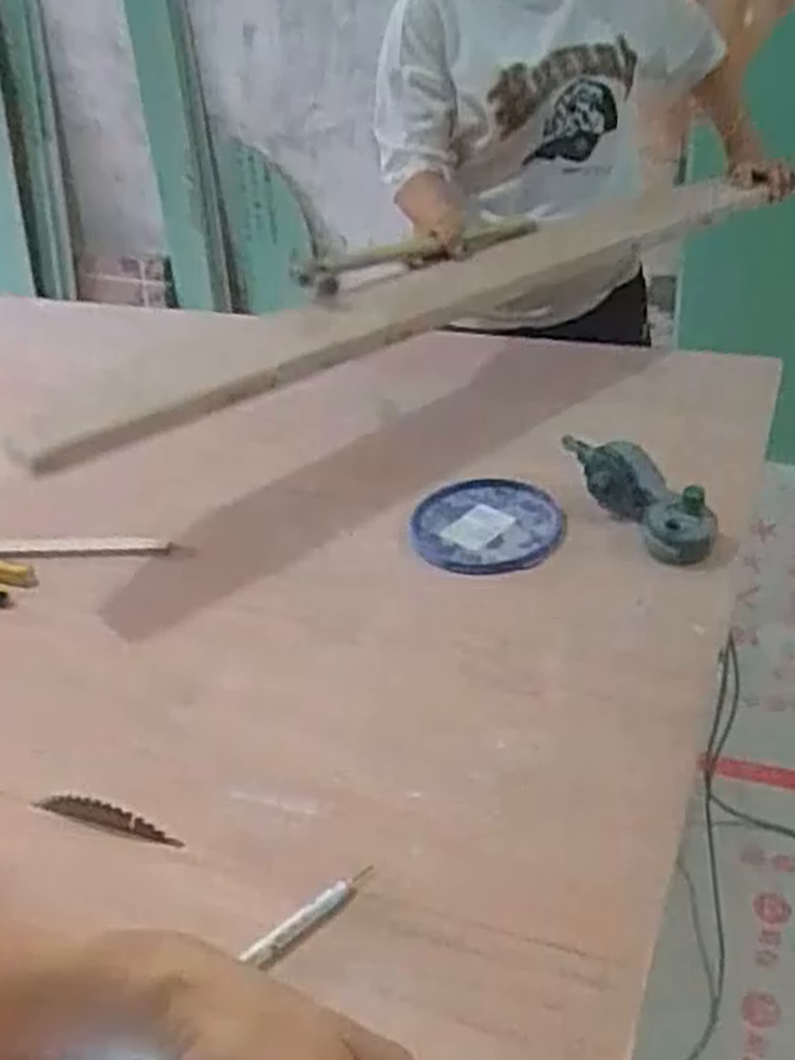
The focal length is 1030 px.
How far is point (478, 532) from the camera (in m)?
1.104
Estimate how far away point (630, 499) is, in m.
1.081
